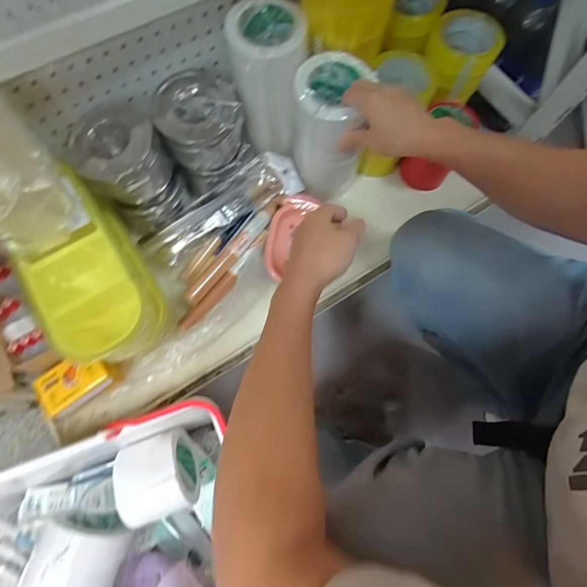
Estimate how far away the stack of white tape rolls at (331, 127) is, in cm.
52.5
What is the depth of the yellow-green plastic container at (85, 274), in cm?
48.3
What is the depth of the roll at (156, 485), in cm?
51.0
